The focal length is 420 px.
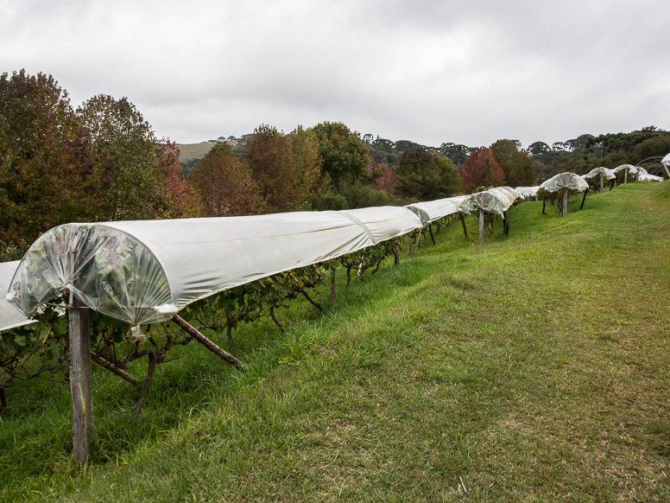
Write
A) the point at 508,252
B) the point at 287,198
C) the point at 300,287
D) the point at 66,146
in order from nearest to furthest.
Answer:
1. the point at 300,287
2. the point at 508,252
3. the point at 66,146
4. the point at 287,198

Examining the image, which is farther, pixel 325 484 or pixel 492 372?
pixel 492 372

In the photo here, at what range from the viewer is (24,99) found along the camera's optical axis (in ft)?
54.3

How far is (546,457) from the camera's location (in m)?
3.51

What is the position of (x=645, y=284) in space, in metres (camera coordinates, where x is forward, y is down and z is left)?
(8.80, 0.66, -6.10)

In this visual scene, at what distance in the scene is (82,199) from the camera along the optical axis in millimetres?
15510

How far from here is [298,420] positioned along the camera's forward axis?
390cm

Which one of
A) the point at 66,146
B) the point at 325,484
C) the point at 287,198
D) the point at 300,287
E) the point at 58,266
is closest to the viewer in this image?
the point at 325,484

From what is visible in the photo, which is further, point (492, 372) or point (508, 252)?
point (508, 252)

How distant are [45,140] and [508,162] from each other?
54174 mm

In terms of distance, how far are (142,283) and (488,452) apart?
3291 millimetres

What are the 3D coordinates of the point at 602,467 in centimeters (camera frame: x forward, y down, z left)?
(338, 165, -203)

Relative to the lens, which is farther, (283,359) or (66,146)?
(66,146)

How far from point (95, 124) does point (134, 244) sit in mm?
18293

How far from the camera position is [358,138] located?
45.8 metres

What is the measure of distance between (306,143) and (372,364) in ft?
113

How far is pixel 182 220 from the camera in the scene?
16.8 feet

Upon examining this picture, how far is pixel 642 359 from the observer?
539 cm

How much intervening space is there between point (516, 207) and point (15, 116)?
2886cm

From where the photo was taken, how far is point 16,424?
484 cm

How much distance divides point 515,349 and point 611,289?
13.7 ft

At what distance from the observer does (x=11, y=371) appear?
17.1 feet

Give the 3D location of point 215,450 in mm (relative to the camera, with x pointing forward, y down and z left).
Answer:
(3521, 1690, 1022)
